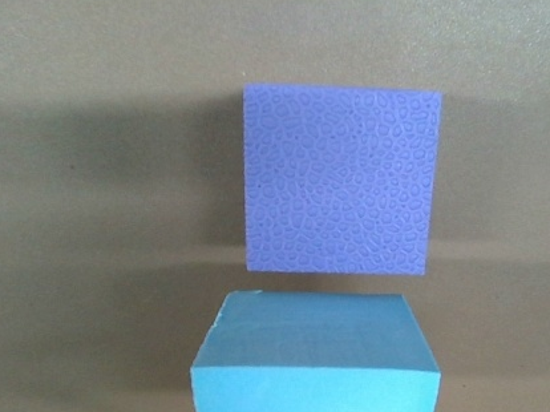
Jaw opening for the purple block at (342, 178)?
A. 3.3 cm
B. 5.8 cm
B. 5.8 cm
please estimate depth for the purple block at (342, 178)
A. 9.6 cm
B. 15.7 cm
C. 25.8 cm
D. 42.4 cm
B. 15.7 cm
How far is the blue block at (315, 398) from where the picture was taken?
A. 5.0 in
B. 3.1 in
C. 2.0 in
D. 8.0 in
A. 5.0 in
